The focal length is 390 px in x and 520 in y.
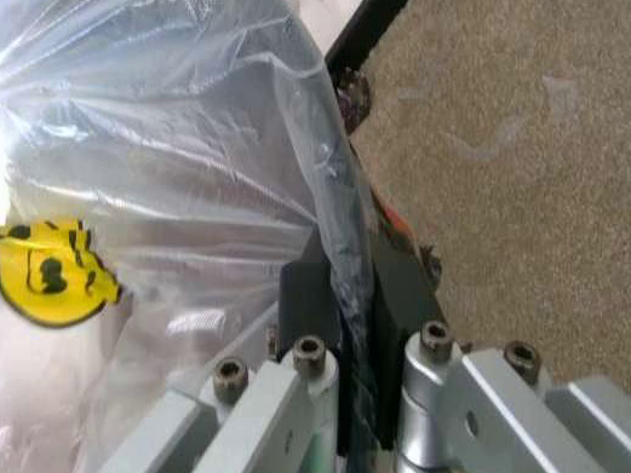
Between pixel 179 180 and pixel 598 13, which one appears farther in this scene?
pixel 598 13

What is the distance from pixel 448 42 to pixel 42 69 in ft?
1.311

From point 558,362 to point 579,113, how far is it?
16.2 cm

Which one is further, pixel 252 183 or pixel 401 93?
pixel 401 93

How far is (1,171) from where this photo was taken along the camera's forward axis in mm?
161

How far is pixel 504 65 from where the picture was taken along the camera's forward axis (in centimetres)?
39.8

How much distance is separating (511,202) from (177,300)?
328 mm

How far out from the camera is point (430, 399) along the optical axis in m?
0.088

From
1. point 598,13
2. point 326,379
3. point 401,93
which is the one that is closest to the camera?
point 326,379

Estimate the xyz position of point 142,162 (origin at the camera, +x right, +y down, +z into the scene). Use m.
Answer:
(-0.070, -0.022, 0.155)

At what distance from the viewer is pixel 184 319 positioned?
164 mm

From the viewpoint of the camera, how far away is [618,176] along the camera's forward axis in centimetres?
32.8

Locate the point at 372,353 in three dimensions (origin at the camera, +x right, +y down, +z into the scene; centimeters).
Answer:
(1.5, 2.3, 10.4)

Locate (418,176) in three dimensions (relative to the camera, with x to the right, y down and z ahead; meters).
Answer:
(0.115, -0.051, 0.449)

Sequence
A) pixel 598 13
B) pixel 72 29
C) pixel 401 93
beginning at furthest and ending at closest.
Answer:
pixel 401 93 > pixel 598 13 > pixel 72 29

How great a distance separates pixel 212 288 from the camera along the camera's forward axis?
16.0 cm

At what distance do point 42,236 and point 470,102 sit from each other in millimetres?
390

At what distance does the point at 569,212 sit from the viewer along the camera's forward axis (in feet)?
1.139

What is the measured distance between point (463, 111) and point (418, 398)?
14.89 inches

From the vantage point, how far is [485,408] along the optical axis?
2.93 inches

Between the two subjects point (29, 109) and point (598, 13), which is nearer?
point (29, 109)

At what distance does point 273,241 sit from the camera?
0.494ft

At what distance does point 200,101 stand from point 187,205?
0.032 m
